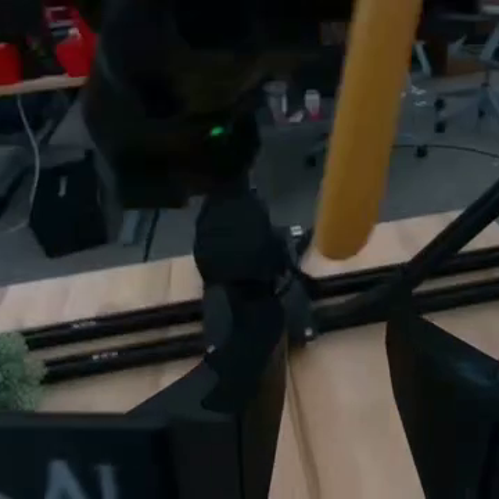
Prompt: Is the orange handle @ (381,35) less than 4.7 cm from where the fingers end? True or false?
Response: False

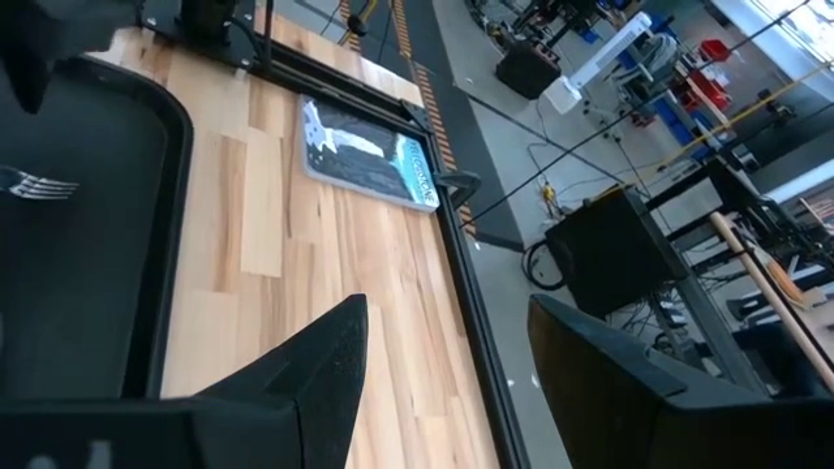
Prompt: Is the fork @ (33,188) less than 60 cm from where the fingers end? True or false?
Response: True

